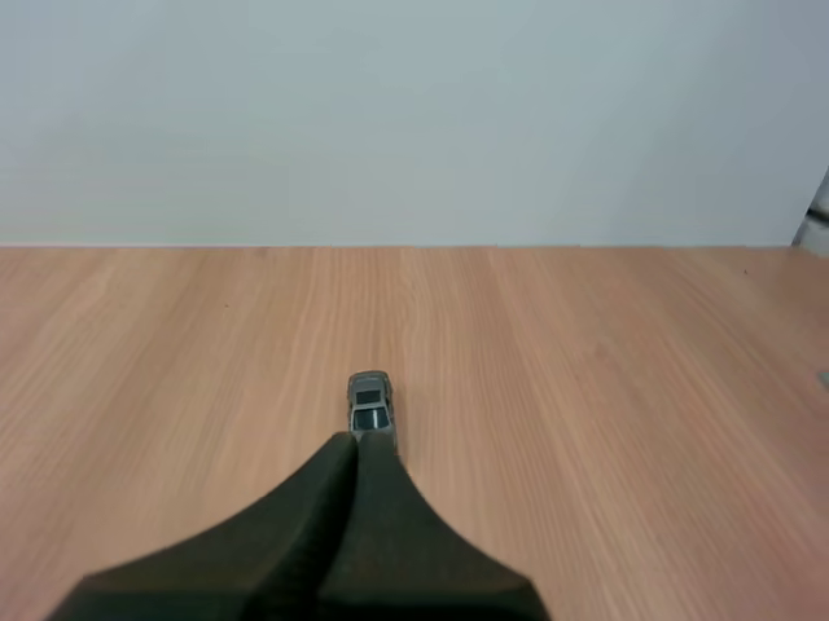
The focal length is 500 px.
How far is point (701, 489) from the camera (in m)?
0.267
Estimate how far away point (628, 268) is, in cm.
46.8
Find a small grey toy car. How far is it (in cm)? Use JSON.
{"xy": [369, 387], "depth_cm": 29.2}
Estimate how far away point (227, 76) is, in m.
0.395
